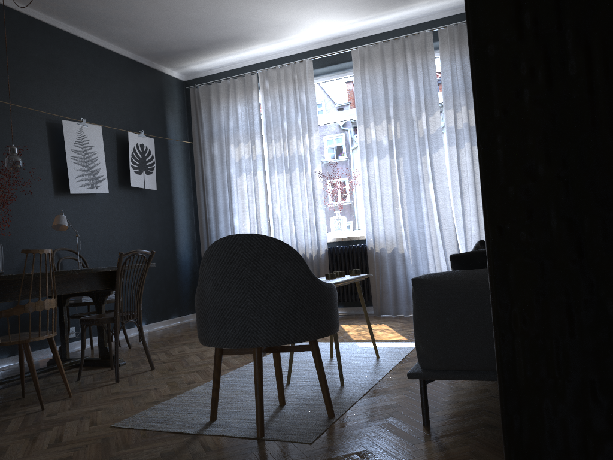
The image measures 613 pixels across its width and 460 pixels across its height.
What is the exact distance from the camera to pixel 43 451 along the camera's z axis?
215cm

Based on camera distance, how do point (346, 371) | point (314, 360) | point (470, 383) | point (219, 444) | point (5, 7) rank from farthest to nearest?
point (5, 7) > point (346, 371) > point (470, 383) > point (314, 360) > point (219, 444)

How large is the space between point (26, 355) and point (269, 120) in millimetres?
3804

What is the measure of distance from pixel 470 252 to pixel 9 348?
372cm

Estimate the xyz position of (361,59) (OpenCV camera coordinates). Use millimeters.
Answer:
(562, -1833, 5442)

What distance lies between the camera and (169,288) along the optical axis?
19.8 ft

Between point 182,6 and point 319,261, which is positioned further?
point 319,261

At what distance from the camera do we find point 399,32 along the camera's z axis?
5503mm

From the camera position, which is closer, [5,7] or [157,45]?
[5,7]

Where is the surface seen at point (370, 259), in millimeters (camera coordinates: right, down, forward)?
(663, 218, 5472)

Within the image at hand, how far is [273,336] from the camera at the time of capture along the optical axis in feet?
6.92

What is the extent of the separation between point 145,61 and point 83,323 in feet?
11.8

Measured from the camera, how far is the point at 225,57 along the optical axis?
608 centimetres

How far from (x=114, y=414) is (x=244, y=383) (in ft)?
2.34

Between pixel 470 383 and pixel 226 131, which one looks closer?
pixel 470 383

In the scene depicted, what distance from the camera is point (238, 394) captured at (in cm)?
277

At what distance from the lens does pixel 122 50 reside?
5.59 m

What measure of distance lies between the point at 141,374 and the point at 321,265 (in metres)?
2.56

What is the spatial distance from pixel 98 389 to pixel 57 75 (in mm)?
3085

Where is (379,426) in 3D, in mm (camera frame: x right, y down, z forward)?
(291, 751, 2125)

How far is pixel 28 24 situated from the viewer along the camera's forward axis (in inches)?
181

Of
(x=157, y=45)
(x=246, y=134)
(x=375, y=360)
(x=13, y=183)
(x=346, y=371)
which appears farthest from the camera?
(x=246, y=134)

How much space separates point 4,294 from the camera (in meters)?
3.10
